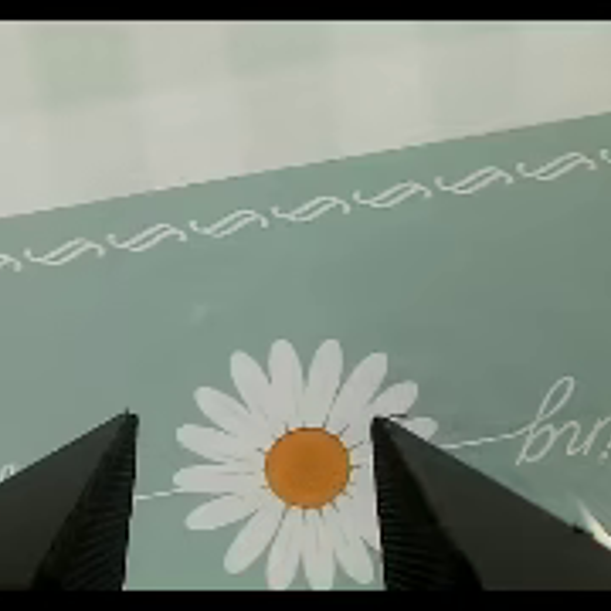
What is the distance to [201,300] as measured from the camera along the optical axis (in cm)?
34.5

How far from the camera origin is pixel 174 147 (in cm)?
33.2

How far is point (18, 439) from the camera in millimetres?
348

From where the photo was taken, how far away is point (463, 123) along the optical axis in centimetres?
34.1

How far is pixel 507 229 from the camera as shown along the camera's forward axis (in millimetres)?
351

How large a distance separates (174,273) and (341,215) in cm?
7.4

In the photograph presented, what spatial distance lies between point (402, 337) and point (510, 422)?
0.06 metres

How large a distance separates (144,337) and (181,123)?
0.09m

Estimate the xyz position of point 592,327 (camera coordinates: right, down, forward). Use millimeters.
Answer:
(125, 10, 362)

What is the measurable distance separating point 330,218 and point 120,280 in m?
0.09

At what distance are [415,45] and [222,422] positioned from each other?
0.580ft

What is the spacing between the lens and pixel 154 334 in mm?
346

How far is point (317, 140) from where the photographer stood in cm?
33.7

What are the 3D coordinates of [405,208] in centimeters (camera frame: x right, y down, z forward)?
(4.2, -4.1, 34.5)

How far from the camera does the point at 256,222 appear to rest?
34.1cm

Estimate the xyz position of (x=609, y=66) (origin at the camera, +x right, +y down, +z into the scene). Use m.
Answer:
(0.124, -0.098, 0.342)

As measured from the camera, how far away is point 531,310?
1.174 ft

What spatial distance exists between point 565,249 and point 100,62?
0.21 meters
